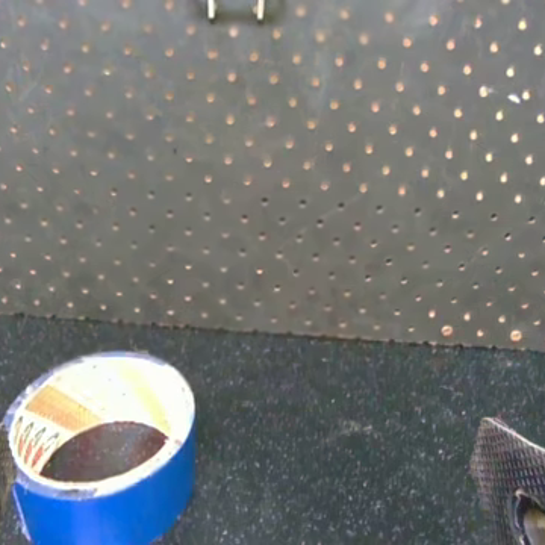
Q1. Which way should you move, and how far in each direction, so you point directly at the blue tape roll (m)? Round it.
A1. left: 0.05 and down: 0.11

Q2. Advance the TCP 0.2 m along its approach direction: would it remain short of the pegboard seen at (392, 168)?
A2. yes

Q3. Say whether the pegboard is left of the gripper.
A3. no

